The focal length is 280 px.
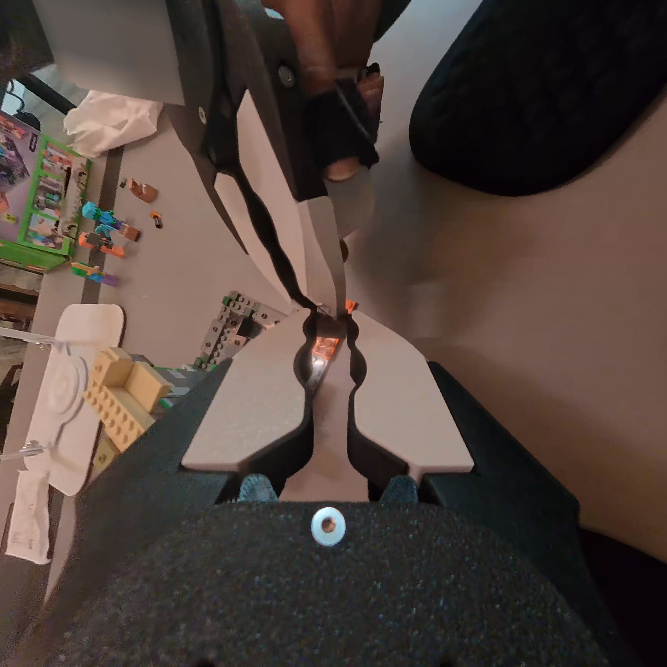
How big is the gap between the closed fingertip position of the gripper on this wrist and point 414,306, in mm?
76

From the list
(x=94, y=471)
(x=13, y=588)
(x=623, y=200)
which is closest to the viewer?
(x=623, y=200)

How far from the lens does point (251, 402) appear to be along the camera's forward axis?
0.078 m

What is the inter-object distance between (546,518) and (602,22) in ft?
0.836

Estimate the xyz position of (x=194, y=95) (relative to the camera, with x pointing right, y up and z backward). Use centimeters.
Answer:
(-5.8, 10.0, -11.7)

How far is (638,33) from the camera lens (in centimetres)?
14.7

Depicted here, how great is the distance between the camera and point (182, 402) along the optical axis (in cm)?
7.7

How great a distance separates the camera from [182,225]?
329 millimetres

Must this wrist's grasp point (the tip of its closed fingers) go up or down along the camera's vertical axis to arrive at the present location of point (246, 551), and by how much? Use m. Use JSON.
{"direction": "down", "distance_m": 0.045}

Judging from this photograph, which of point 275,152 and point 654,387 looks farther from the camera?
point 654,387

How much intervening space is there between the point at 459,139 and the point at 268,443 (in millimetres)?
215

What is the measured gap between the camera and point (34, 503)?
0.337 m

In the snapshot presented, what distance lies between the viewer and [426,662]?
36 mm

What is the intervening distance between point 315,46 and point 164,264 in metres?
0.296

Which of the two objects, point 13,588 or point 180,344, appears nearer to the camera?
point 180,344

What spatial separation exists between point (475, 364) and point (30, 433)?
56.0 cm

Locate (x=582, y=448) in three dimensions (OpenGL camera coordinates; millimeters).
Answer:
(126, -58, -142)

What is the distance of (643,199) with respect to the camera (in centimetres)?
14.9

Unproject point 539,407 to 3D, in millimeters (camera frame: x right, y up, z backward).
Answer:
(112, -40, -153)

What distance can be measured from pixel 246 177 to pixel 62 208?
51.0 centimetres

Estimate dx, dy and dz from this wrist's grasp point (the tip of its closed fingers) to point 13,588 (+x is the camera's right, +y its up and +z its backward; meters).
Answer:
(-0.387, -0.319, -0.196)

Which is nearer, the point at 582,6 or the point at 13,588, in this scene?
the point at 582,6

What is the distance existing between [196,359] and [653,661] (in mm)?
316

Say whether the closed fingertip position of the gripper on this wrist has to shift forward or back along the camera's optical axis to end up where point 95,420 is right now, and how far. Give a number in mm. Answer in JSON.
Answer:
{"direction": "forward", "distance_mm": 181}

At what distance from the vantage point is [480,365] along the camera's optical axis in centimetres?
16.9

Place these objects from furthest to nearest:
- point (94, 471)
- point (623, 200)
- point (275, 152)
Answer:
point (94, 471) > point (623, 200) > point (275, 152)

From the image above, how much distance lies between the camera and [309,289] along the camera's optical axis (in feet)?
0.417
